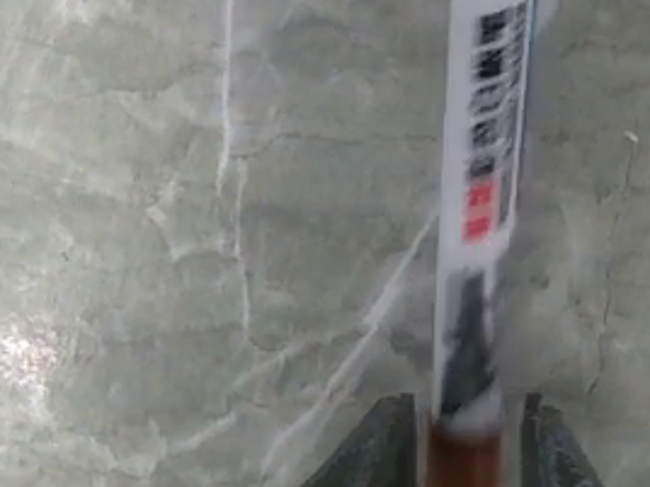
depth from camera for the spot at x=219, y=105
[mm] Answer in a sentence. From the lens, the spot at x=219, y=105 is about 165 mm away.
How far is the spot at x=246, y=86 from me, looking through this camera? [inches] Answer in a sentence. The spot at x=246, y=86 is at a depth of 6.5 in.
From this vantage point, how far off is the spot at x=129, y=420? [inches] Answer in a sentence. The distance from the camera to the spot at x=129, y=420 is 6.9 in.
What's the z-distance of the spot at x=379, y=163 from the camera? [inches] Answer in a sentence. The spot at x=379, y=163 appears at a camera distance of 6.6 in.
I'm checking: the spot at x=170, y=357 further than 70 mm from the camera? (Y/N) Y
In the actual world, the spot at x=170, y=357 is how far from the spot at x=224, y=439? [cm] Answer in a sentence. As the crow flies, the spot at x=170, y=357 to the spot at x=224, y=439 is 1.6 cm.
